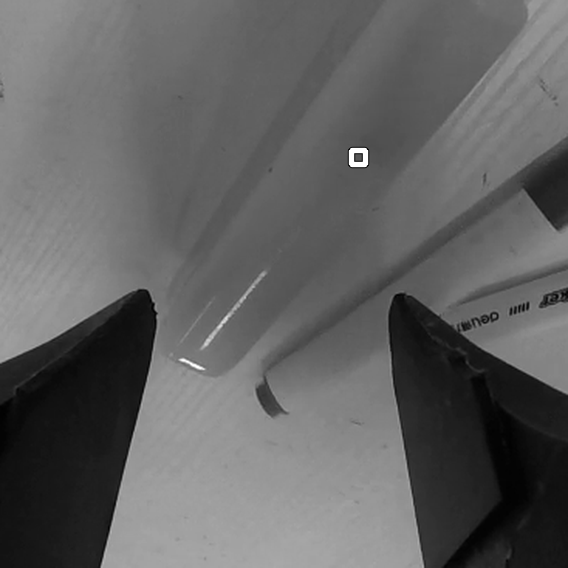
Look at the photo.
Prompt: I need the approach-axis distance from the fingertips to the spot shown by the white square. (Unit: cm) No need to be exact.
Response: 1 cm

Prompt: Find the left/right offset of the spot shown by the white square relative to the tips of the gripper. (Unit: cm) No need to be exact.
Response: right: 2 cm

